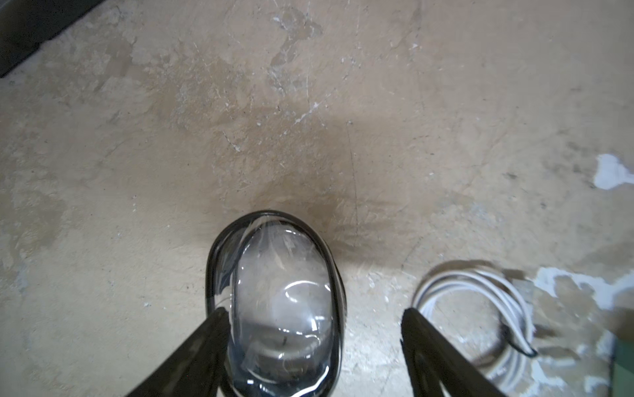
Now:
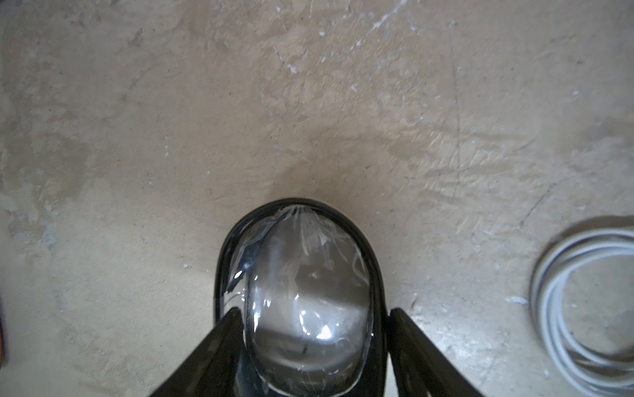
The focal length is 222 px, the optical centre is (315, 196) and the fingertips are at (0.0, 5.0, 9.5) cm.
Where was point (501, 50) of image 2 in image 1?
[382, 142]
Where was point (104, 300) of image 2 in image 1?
[69, 338]
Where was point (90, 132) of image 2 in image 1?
[68, 191]
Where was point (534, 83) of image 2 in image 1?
[404, 166]
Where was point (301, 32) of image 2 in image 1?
[244, 122]
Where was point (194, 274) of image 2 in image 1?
[153, 311]
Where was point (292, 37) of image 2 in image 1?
[237, 125]
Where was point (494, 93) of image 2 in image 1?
[379, 172]
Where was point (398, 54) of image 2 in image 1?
[313, 142]
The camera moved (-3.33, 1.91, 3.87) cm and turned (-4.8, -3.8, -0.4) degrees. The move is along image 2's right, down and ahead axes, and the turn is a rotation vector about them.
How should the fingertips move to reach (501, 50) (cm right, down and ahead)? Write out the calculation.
Same point in image 1: (382, 142)
Lens distortion: small
With the camera's turn undone = (382, 142) rotated by (4.8, 3.8, 0.4) degrees = (401, 121)
Disparity in x = 401 − 501 = -100 px
Pixels from centre = 401 − 315 = 86 px
Depth = (focal length × move right − pixels from centre × move ahead) / disparity = (222 × (-3.33) − 86 × 3.87) / (-100) = (-739.26 − 332.82) / (-100) = -1072.08 / (-100) = 10.7 cm
Right of the camera ≈ 9.0 cm
Down from the camera ≈ -6.6 cm
From the fingertips = (right, down, depth) − fingertips = (9.0, -6.6, 10.7) − (0.0, 5.0, 9.5) = (9.0, -11.6, 1.2) cm
If I closed now, would that point be between the fingertips? no
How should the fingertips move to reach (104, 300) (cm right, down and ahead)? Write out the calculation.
Same point in image 1: (69, 338)
Lens distortion: small
With the camera's turn undone = (69, 338) rotated by (4.8, 3.8, 0.4) degrees = (109, 304)
Disparity in x = 109 − 104 = 5 px, too small to triangulate
Depth by eye ≈ 15.0 cm
Right of the camera ≈ -14.3 cm
Down from the camera ≈ 6.6 cm
From the fingertips = (right, down, depth) − fingertips = (-14.3, 6.6, 15.0) − (0.0, 5.0, 9.5) = (-14.3, 1.6, 5.5) cm
If I closed now, would that point be between the fingertips? no
